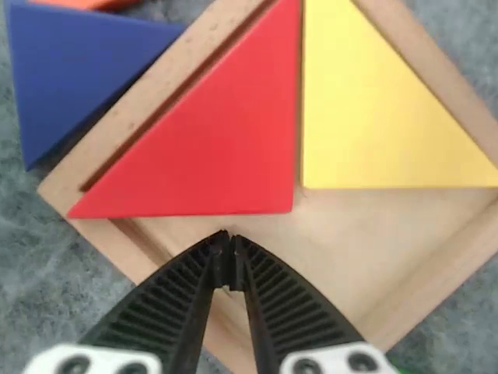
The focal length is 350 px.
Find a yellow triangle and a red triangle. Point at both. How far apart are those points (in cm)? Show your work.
Yellow triangle: at (377, 130), depth ≈ 12.3 cm
Red triangle: at (216, 156), depth ≈ 12.4 cm
Difference across the image ≈ 5.7 cm
Depth difference = 12.4 - 12.3 = 0.1 cm
Total distance = sqrt(difference across the image^2 + depth difference^2) = sqrt(5.7^2 + 0.1^2) = 5.7 cm
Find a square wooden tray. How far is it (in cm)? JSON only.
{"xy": [386, 252], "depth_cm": 13.5}
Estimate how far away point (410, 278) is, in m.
0.134
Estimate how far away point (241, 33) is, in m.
0.125
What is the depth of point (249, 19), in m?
0.122
